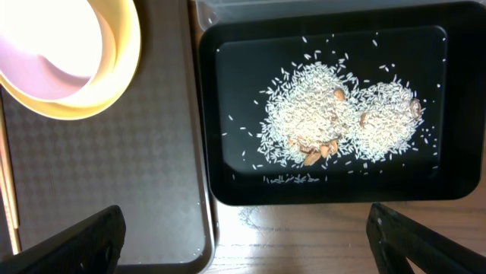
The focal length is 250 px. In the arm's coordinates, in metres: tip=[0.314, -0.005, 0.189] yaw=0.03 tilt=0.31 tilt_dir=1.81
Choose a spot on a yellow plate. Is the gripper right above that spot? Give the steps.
Yellow plate: at (117, 11)
Where the gripper would land: (253, 144)
Gap right in the picture ≈ -0.153 m
Gap up in the picture ≈ 0.150 m
Picture right, in the arm's axes = (cos(yaw), sin(yaw)) = (cos(0.03), sin(0.03)) = (1.000, 0.030)
Picture up, in the arm's axes = (-sin(yaw), cos(yaw)) = (-0.030, 1.000)
Move = gap right × picture right + gap up × picture up = -0.153 × (1.000, 0.030) + 0.150 × (-0.030, 1.000) = (-0.158, 0.145) m
New position = tip + move = (0.314, -0.005) + (-0.158, 0.145) = (0.156, 0.140) m
Length of the move = √((-0.158)² + 0.145²) = 0.214 m
Lined up (within 0.02 m)? 0.214 ≥ 0.02, so no
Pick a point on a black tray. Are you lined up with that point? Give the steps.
Black tray: at (427, 33)
Where the gripper would land: (253, 144)
Gap right in the picture ≈ 0.185 m
Gap up in the picture ≈ 0.123 m
Picture right, in the arm's axes = (cos(yaw), sin(yaw)) = (cos(0.03), sin(0.03)) = (1.000, 0.030)
Picture up, in the arm's axes = (-sin(yaw), cos(yaw)) = (-0.030, 1.000)
Move = gap right × picture right + gap up × picture up = 0.185 × (1.000, 0.030) + 0.123 × (-0.030, 1.000) = (0.181, 0.129) m
New position = tip + move = (0.314, -0.005) + (0.181, 0.129) = (0.495, 0.124) m
Length of the move = √(0.181² + 0.129²) = 0.222 m
Lined up (within 0.02 m)? 0.222 ≥ 0.02, so no
